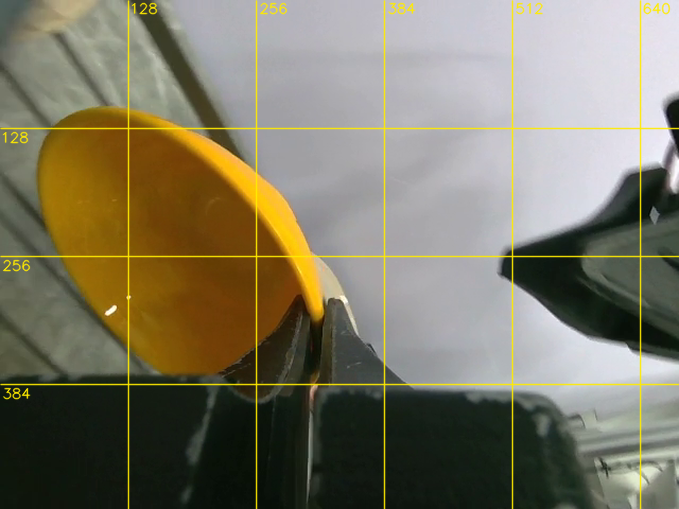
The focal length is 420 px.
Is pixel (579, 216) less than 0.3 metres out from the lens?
Nope.
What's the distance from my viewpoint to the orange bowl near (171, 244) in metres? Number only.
0.173
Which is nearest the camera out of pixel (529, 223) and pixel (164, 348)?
pixel (164, 348)
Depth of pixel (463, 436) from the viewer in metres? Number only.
0.031
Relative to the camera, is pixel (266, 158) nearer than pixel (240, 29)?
Nope.
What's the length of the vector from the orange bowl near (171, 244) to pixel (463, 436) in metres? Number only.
0.163
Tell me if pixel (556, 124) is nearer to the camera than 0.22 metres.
Nope.
